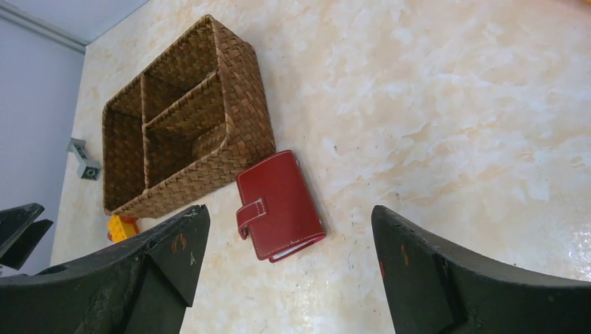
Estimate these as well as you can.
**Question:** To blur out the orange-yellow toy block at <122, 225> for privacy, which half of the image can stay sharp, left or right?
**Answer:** right

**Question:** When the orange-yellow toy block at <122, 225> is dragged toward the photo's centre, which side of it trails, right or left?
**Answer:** left

